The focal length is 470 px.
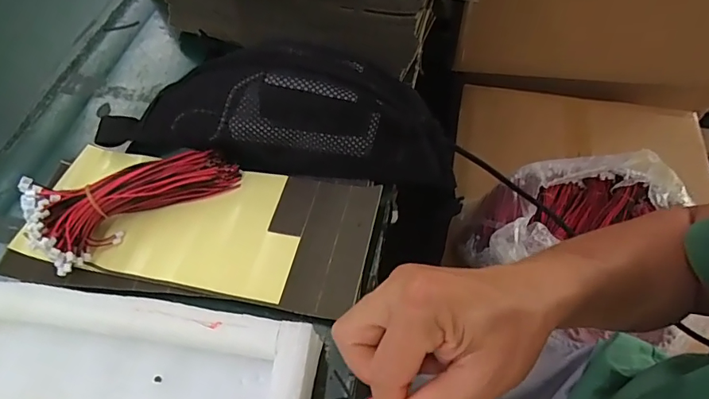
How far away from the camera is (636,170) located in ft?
2.244

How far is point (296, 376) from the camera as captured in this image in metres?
0.296

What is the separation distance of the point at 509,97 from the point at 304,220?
0.747m

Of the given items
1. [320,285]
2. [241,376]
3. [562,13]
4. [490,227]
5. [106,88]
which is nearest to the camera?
[241,376]

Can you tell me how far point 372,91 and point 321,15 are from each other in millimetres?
150

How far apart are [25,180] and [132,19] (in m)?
0.299

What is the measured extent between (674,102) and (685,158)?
0.390ft

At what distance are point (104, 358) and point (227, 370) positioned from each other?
90mm

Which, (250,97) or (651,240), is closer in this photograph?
(651,240)

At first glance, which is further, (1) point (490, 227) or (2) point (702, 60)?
(2) point (702, 60)

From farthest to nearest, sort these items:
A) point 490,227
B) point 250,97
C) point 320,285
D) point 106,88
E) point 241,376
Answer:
point 490,227
point 106,88
point 250,97
point 320,285
point 241,376

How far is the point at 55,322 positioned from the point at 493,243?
1.619ft

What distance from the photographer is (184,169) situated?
0.412m

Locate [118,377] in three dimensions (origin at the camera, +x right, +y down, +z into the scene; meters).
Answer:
(-0.162, 0.123, 0.324)

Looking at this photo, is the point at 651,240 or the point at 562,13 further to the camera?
the point at 562,13

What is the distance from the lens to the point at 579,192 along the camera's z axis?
28.73 inches

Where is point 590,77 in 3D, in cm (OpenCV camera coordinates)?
(49.9, -25.8, 99.5)

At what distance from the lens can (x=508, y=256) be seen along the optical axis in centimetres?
59.6

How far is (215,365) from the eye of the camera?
32.4cm

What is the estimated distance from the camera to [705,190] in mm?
967

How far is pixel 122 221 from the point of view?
1.342 feet

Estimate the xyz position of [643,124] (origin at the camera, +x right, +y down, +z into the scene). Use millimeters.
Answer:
(590, -153, 960)

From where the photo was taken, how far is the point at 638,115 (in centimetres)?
95.6
